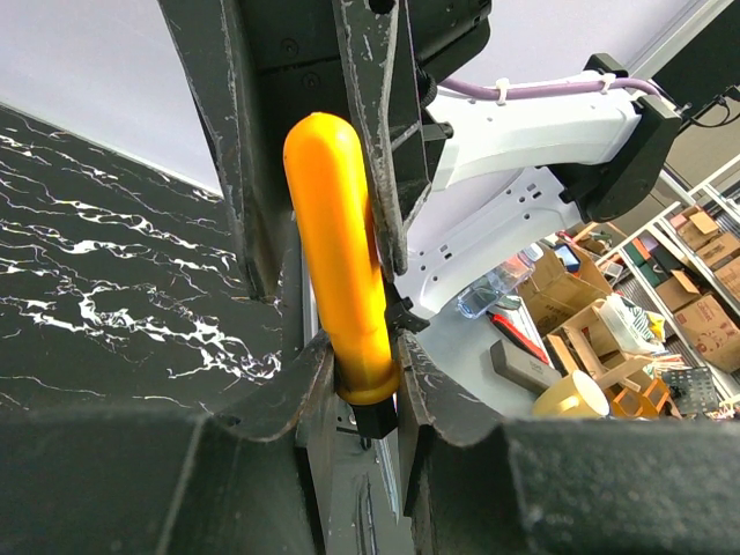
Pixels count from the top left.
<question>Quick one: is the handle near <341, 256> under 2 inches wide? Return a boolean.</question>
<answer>True</answer>
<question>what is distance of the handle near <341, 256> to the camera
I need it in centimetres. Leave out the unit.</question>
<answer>10.3</answer>
